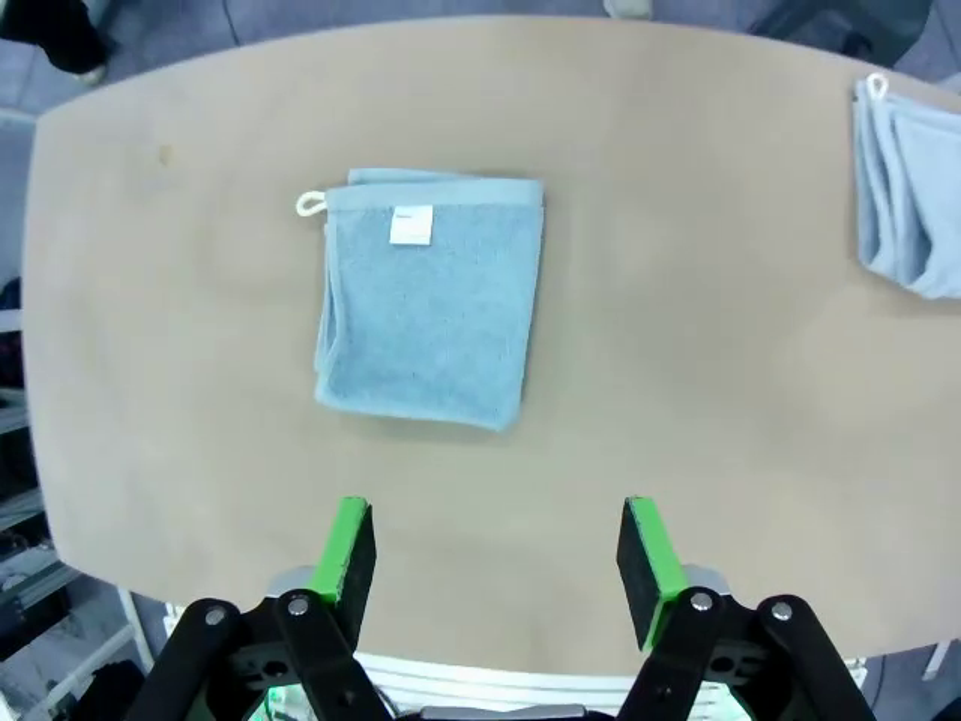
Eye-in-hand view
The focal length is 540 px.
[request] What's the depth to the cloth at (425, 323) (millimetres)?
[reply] approximately 425 millimetres
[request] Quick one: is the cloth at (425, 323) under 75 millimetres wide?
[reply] no
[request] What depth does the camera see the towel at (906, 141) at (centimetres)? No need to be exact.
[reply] approximately 33 centimetres
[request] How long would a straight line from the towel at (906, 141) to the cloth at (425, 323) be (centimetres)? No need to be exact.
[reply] approximately 45 centimetres
